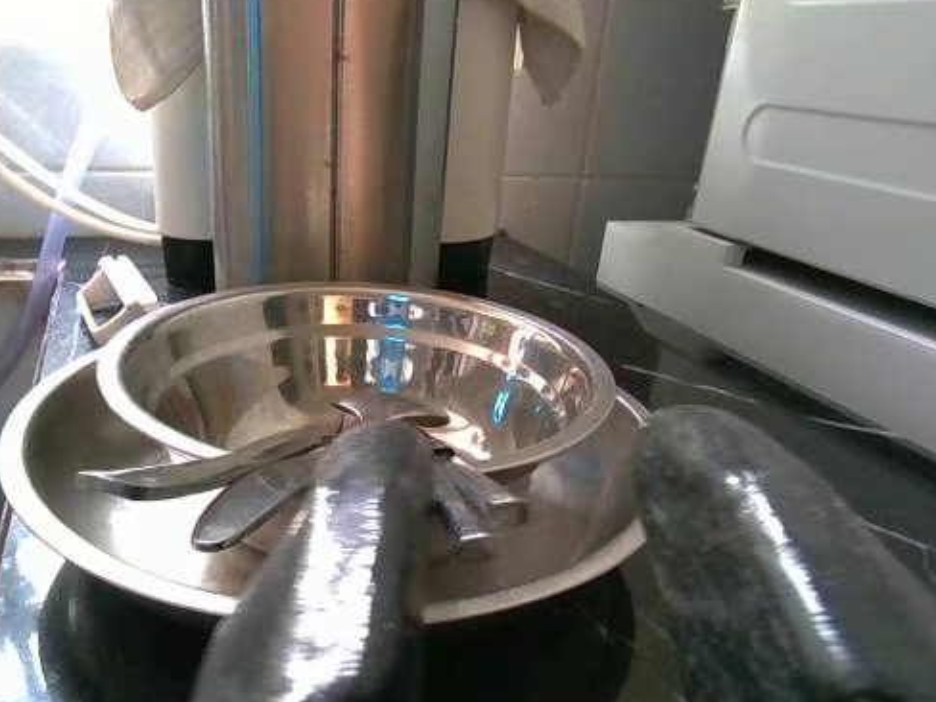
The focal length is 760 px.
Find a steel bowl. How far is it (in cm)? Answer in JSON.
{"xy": [217, 371], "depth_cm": 23.7}
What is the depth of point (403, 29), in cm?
29.4
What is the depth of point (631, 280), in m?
0.523
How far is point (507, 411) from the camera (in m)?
0.240
